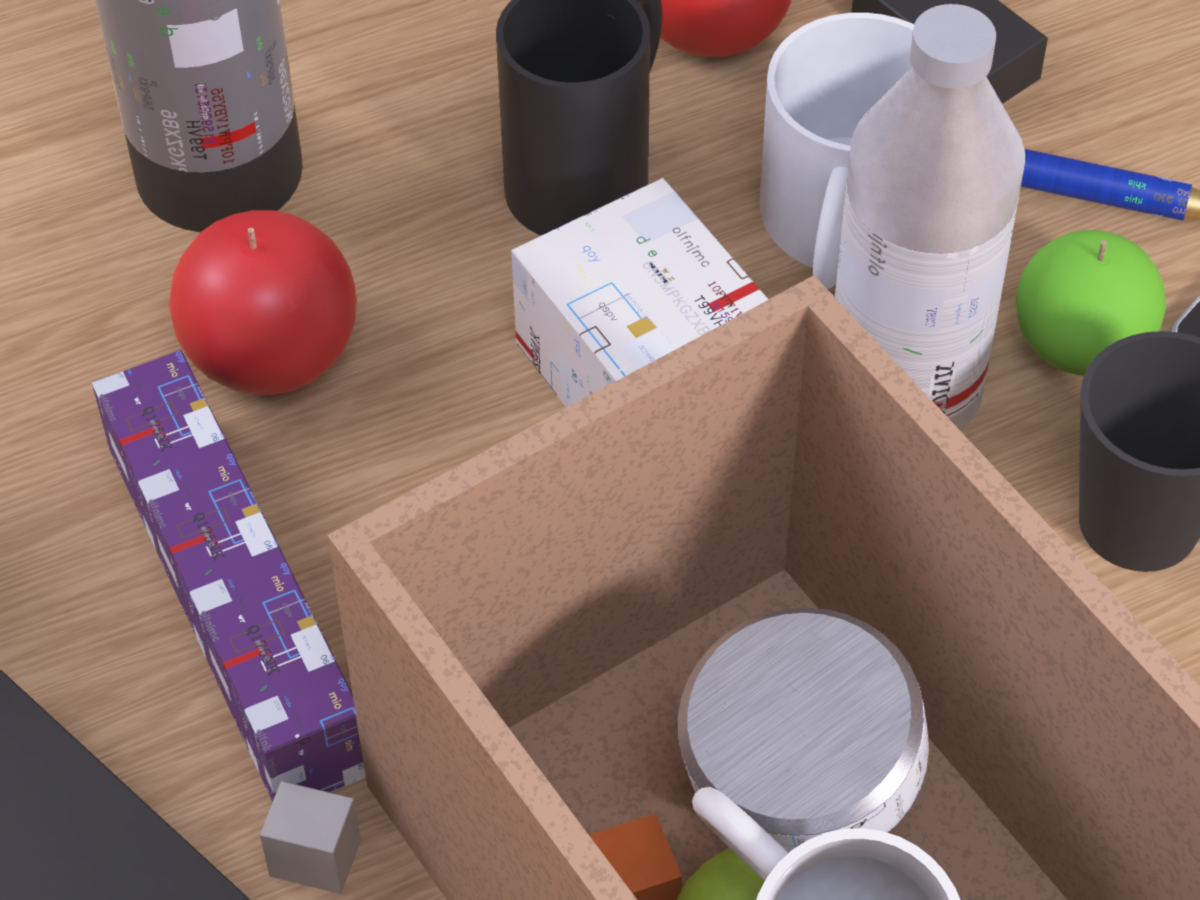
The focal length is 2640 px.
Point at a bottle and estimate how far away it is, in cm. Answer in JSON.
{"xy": [934, 211], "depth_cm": 98.6}
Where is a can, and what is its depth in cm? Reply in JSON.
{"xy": [806, 725], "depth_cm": 90.1}
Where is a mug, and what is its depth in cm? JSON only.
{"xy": [576, 123], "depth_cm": 110.9}
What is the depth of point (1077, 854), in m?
0.949
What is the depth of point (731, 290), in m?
1.072
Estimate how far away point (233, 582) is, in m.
1.008
